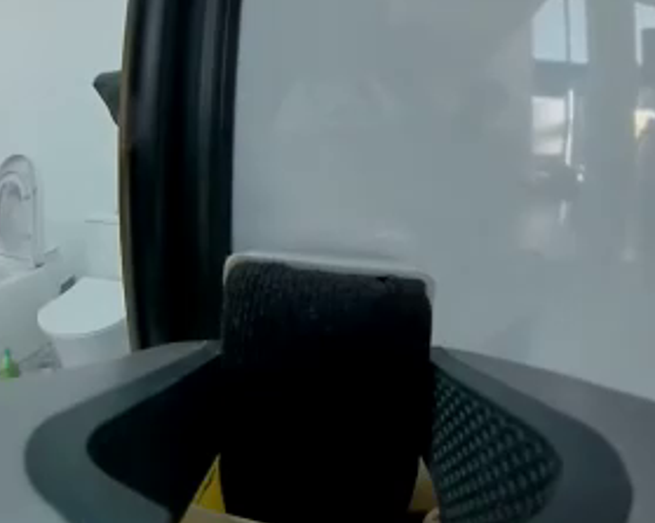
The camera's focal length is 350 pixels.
**Question:** I'd like the distance from the camera to pixel (x=19, y=125). Use mm. Return JSON.
**Answer:** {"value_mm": 1703}

**Question:** depth from camera for the eraser at (x=325, y=376)
Use mm. Return JSON.
**Answer:** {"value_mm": 89}

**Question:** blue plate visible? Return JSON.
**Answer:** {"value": false}

